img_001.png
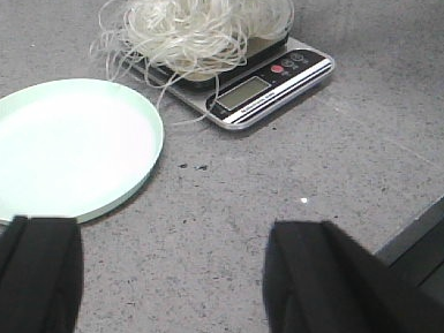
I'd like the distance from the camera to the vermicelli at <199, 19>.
0.511 m
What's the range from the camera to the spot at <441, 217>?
0.473 m
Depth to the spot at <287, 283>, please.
0.100 m
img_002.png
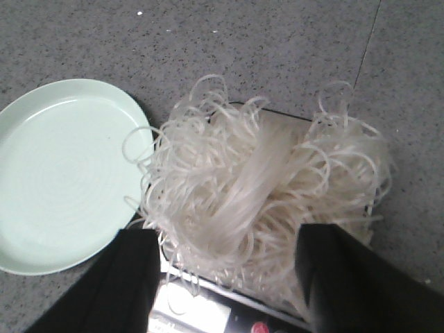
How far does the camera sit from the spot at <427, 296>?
0.071 m
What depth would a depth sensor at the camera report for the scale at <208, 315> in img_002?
0.247 m
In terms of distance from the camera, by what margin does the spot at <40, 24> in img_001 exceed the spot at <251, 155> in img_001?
0.177 m
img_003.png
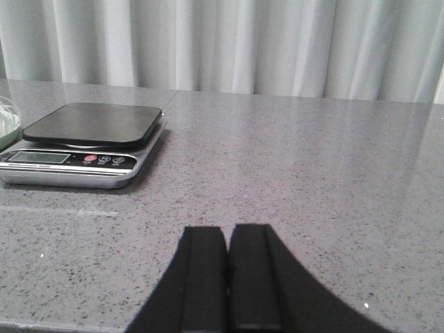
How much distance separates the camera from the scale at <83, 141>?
0.373 m
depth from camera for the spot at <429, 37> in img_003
0.721 m
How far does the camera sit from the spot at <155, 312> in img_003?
0.070 m
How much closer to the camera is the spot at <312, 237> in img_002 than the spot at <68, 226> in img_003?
0.184 m
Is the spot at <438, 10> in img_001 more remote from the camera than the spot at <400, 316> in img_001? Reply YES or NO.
YES
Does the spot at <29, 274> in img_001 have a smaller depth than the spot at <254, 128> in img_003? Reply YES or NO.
YES
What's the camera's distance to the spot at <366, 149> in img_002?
0.264 m
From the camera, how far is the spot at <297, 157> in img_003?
0.446 m
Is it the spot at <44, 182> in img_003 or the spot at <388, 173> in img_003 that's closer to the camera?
the spot at <44, 182> in img_003
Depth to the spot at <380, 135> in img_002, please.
0.296 m
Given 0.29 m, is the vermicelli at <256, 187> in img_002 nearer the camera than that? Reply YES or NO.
YES
